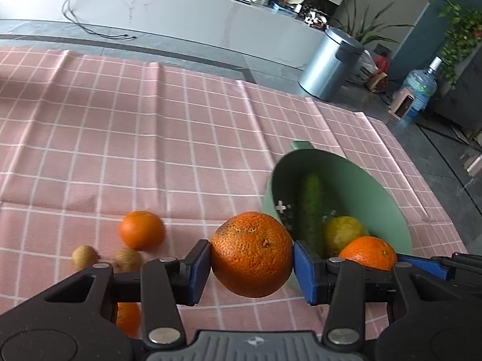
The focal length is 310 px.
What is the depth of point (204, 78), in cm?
54.6
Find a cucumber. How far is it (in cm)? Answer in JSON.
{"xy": [309, 232], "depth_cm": 32.8}
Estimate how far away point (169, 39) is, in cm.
150.4
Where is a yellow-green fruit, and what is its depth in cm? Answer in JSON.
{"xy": [340, 230], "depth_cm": 33.3}
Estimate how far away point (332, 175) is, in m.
0.398
